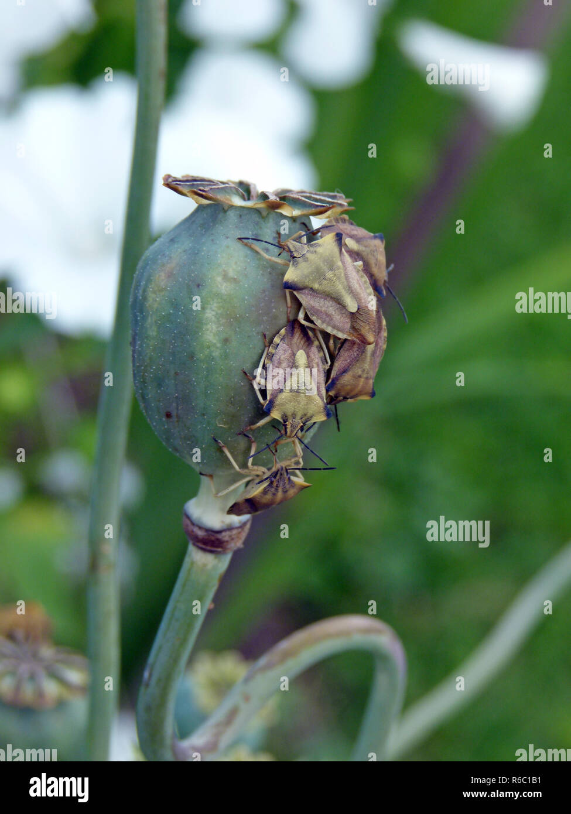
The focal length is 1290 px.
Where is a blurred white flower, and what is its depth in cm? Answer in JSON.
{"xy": [503, 71], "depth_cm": 37.0}
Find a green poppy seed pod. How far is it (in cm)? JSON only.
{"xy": [212, 319], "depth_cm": 13.0}
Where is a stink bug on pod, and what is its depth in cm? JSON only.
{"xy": [328, 286], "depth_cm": 12.6}
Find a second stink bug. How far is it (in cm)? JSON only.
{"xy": [293, 380], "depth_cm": 12.9}
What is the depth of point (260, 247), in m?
0.13
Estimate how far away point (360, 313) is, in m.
0.13
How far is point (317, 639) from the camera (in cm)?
15.8
